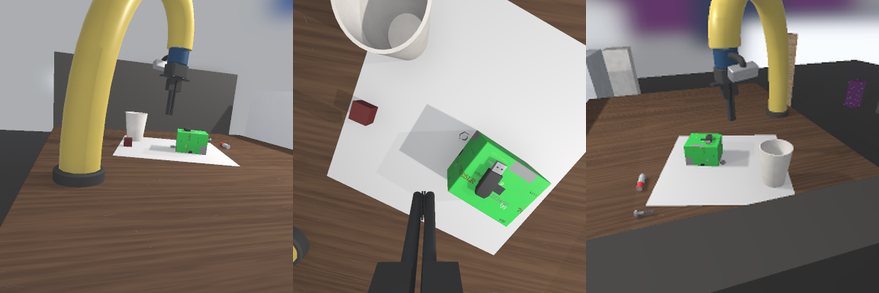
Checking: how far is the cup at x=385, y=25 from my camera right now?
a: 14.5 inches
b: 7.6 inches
b: 7.6 inches
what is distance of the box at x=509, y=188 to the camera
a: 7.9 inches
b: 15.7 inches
a: 7.9 inches
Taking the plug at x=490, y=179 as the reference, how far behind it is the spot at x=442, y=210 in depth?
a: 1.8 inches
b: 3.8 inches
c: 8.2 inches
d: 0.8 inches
b: 3.8 inches
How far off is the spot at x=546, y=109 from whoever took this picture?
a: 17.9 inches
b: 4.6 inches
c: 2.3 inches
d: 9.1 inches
d: 9.1 inches
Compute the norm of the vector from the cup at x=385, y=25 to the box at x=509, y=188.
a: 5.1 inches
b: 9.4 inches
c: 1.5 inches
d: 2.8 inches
b: 9.4 inches
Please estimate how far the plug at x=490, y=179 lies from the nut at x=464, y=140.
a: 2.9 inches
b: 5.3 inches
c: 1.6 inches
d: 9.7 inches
a: 2.9 inches
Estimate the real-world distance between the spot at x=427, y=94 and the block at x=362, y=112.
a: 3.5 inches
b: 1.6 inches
a: 3.5 inches
